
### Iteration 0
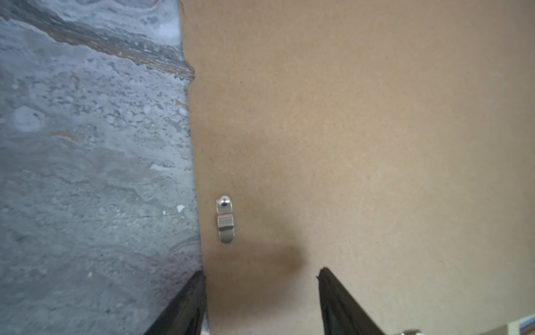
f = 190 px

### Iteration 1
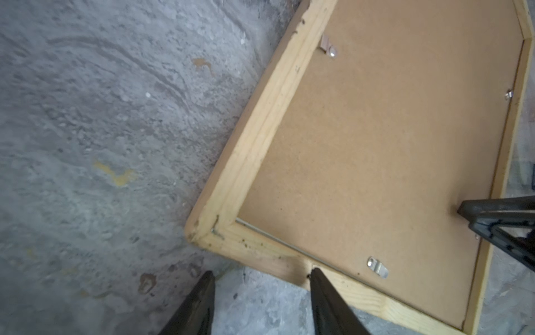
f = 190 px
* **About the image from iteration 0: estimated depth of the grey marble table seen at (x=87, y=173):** 3 inches.
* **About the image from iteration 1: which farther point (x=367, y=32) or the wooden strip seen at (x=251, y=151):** Point (x=367, y=32).
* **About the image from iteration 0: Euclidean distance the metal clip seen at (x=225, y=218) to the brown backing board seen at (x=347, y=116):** 3 inches.
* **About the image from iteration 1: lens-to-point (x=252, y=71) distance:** 4 inches.
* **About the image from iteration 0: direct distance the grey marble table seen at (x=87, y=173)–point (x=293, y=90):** 4 inches.
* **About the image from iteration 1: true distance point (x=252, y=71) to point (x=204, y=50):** 1 inch.
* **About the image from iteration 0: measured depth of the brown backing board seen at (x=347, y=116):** 4 inches.
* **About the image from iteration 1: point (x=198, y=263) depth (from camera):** 4 inches.
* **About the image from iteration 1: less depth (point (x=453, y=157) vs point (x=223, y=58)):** Point (x=223, y=58).
